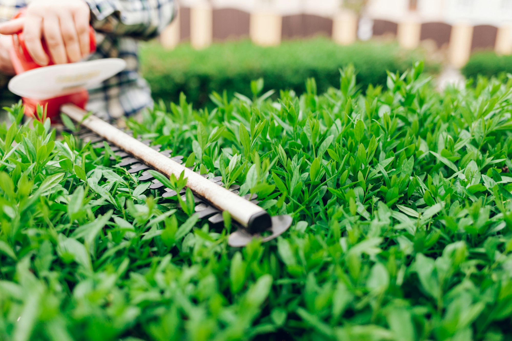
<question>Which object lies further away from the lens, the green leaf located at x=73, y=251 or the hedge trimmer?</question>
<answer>Looks like the hedge trimmer.</answer>
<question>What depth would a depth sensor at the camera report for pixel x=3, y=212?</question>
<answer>Roughly 51.2 centimeters.</answer>
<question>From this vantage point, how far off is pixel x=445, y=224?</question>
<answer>Estimated at 53.4 centimeters.</answer>
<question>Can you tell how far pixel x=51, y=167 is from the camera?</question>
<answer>It's 61.9 centimeters away.</answer>
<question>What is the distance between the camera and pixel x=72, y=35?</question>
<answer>The camera is 78.6 centimeters from pixel x=72, y=35.</answer>
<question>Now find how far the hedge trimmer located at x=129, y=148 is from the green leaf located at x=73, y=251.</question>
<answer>Looks like 21.3 centimeters.</answer>
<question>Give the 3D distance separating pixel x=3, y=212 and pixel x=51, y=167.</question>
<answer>It's about 11.8 centimeters.</answer>
